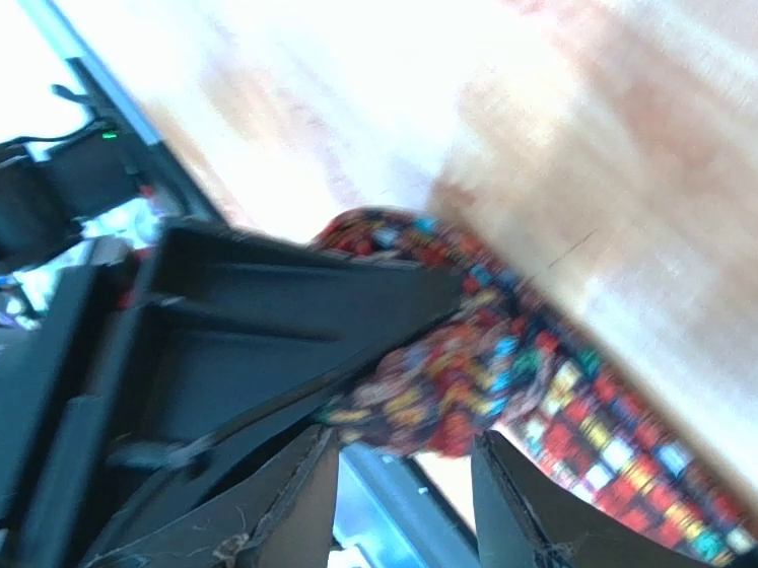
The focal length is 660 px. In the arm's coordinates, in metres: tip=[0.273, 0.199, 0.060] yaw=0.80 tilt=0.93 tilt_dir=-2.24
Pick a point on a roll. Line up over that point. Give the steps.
Roll: at (417, 399)
Going straight down, the gripper lands at: (553, 335)
Offset right in the image ~ -0.011 m
Offset up in the image ~ -0.009 m
Image right, in the arm's axes = (cos(yaw), sin(yaw)) = (cos(0.80), sin(0.80)) = (0.697, 0.717)
Image up, in the arm's axes = (-sin(yaw), cos(yaw)) = (-0.717, 0.697)
Move = offset right * image right + offset up * image up = -0.011 * (0.697, 0.717) + (-0.009) * (-0.717, 0.697) = (-0.001, -0.014) m
Goal = tip + move = (0.273, 0.199) + (-0.001, -0.014) = (0.272, 0.185) m
Distance to move = sqrt((-0.001)**2 + (-0.014)**2) = 0.014 m
Lined up already (within 0.02 m)? 0.014 < 0.02, so yes
